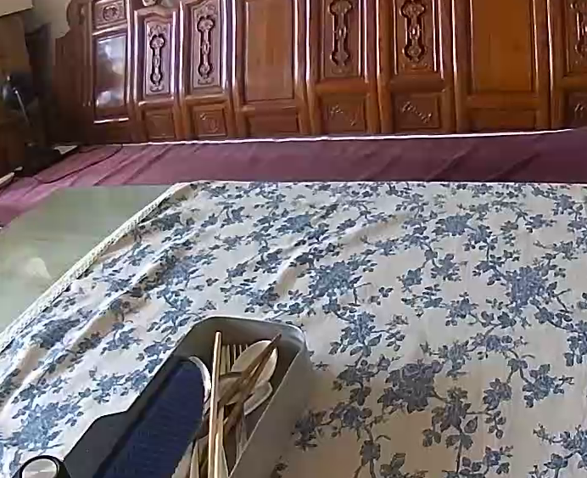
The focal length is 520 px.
Which is closer to where the photo was taken from, the point at column 542, row 59 or the point at column 197, row 166?

point at column 542, row 59

Which is closer to where the photo was taken from, the point at column 130, row 260 or the point at column 287, row 469?

point at column 287, row 469

Which is closer to where the photo was taken from, the point at column 427, row 119 or the point at column 125, row 189?

point at column 125, row 189

